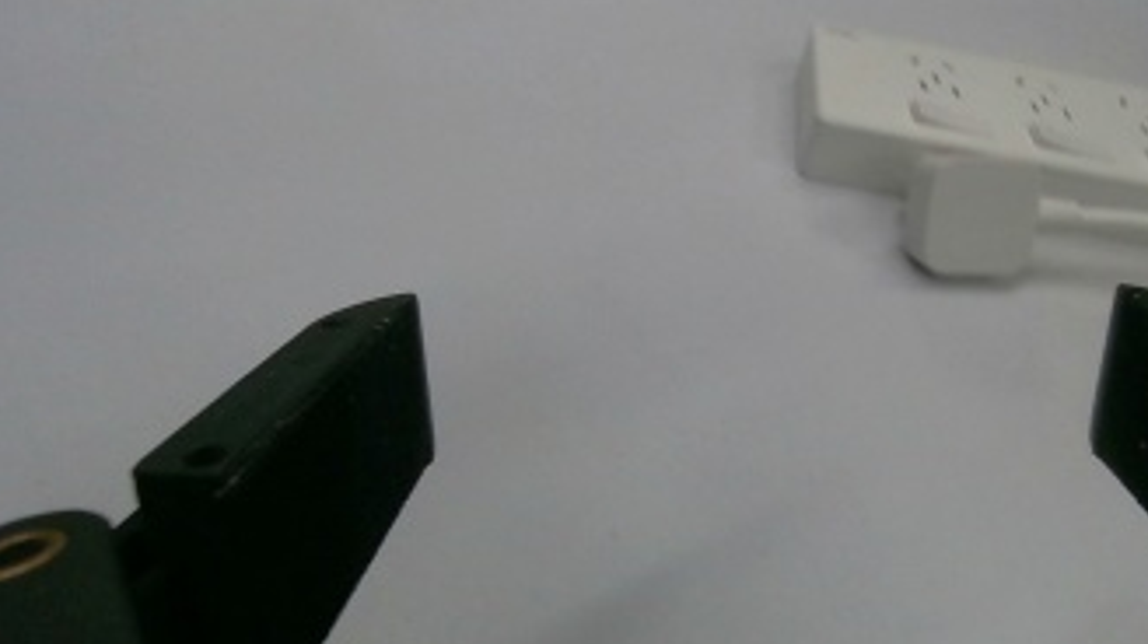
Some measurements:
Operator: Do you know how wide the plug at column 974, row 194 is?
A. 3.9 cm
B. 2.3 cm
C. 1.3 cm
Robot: A
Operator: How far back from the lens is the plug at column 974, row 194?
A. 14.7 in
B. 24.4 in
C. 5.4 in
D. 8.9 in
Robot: D
